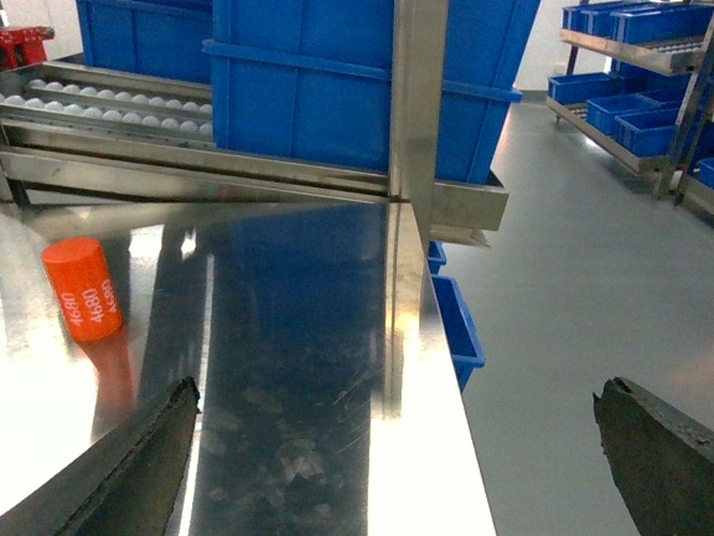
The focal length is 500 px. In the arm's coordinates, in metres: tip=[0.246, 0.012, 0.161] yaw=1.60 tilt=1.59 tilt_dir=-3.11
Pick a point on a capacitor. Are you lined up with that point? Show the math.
Capacitor: pixel (82, 289)
Going straight down, the gripper lands: below the picture
Offset right in the picture ≈ -0.244 m
Offset up in the picture ≈ 0.284 m
Picture right, in the arm's axes = (cos(yaw), sin(yaw)) = (cos(1.60), sin(1.60)) = (-0.029, 1.000)
Picture up, in the arm's axes = (-sin(yaw), cos(yaw)) = (-1.000, -0.029)
Move = offset right * picture right + offset up * picture up = -0.244 * (-0.029, 1.000) + 0.284 * (-1.000, -0.029) = (-0.277, -0.252) m
Target = tip + move = (0.246, 0.012) + (-0.277, -0.252) = (-0.031, -0.240) m
Length of the move = sqrt((-0.277)^2 + (-0.252)^2) = 0.374 m
Lined up (within 0.02 m)? 0.374 >= 0.02, so no
